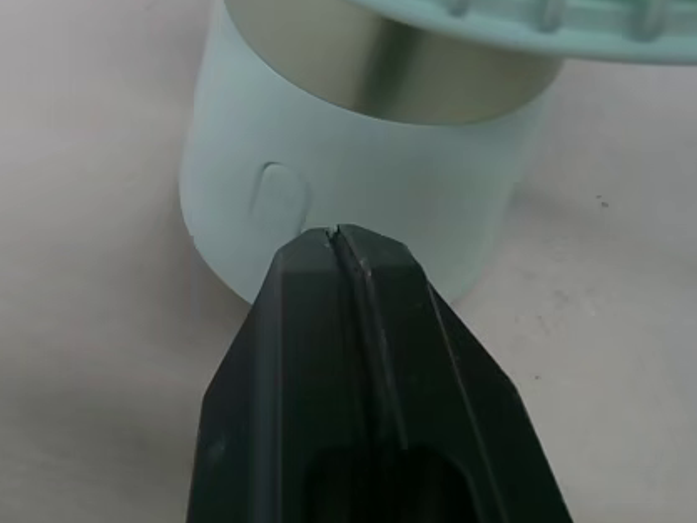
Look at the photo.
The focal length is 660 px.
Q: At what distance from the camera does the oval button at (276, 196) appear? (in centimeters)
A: 12.0 centimeters.
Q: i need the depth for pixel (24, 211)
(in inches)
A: Pixel (24, 211) sits about 5.8 inches away.
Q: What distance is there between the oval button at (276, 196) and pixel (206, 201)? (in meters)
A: Just about 0.023 meters.
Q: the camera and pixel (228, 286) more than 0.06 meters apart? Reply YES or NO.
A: YES
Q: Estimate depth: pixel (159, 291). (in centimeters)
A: Estimated at 14.1 centimeters.
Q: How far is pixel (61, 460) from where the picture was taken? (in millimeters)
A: Estimated at 119 millimeters.
